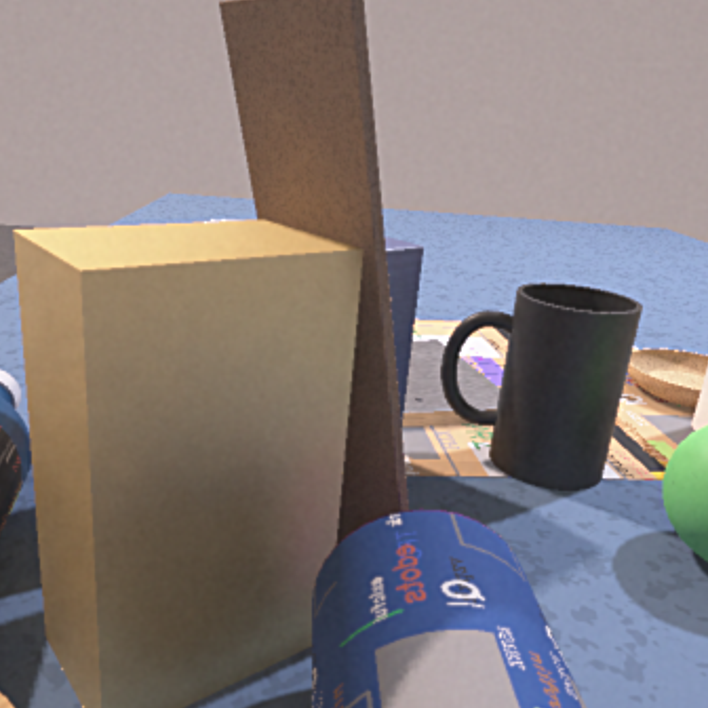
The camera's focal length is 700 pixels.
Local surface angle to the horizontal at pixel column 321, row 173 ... 76°
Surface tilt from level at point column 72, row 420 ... 90°
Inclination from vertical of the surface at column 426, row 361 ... 90°
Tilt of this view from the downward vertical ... 71°
